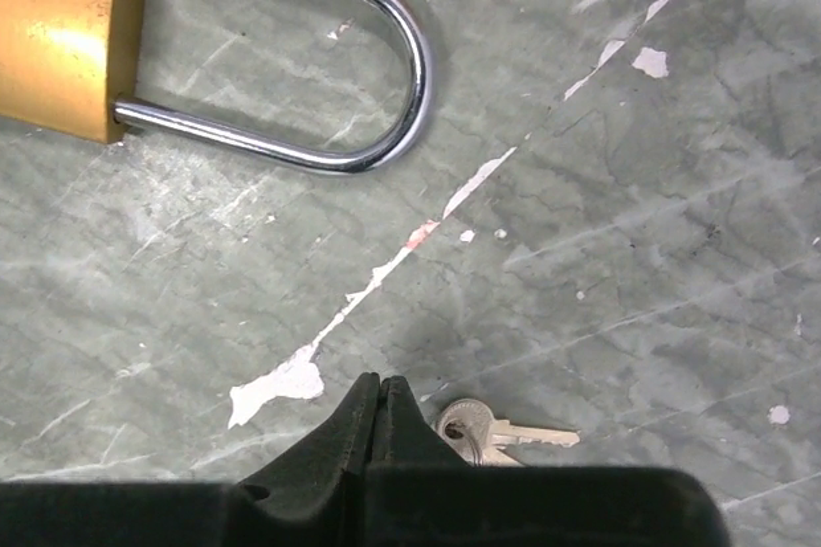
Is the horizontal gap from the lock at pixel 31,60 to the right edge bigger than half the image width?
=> yes
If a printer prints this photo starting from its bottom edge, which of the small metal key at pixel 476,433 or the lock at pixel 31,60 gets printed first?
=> the small metal key
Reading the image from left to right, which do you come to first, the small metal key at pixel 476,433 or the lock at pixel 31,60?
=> the lock
